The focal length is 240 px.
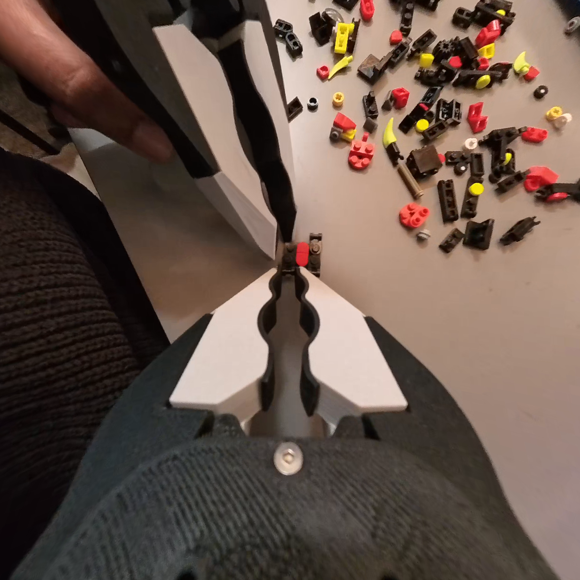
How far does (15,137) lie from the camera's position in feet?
2.911

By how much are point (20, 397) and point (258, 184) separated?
0.131 meters

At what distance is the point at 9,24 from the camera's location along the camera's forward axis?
7.7cm

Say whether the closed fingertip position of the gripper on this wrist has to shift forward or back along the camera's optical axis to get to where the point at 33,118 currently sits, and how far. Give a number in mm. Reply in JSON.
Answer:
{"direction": "forward", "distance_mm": 751}

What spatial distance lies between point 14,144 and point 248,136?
52.10 inches

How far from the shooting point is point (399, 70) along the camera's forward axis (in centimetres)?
17.8

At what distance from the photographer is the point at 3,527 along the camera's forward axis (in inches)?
3.34

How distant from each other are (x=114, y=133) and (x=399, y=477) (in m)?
0.146

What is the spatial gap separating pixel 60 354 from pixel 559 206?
12.11 inches

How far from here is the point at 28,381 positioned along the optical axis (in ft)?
0.323

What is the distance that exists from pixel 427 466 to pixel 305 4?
284mm

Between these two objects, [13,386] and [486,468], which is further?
[13,386]

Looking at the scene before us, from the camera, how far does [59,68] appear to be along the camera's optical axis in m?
0.083

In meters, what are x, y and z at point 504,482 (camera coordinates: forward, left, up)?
(0.149, -0.132, -0.118)

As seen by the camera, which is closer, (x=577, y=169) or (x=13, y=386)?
(x=13, y=386)

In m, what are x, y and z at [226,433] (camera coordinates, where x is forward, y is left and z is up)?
(0.057, 0.015, -0.034)

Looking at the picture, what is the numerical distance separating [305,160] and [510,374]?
19.6cm

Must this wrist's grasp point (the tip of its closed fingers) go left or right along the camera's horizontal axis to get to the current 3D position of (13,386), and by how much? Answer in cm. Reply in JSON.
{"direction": "left", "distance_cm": 10.8}

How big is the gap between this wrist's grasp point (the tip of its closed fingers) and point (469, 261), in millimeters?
122

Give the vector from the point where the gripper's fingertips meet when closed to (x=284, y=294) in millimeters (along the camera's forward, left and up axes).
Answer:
(9, 4, -18)

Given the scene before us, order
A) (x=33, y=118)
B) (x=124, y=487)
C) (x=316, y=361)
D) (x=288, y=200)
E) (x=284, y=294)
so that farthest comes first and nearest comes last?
(x=33, y=118), (x=284, y=294), (x=288, y=200), (x=316, y=361), (x=124, y=487)

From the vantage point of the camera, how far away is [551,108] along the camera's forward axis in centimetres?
17.6

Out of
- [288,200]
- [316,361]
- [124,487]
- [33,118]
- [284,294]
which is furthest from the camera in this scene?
[33,118]

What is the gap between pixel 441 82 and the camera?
174 millimetres

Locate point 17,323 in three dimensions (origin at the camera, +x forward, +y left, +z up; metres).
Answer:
(0.100, 0.112, -0.014)

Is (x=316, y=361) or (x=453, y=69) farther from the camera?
(x=453, y=69)

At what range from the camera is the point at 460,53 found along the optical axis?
0.176 m
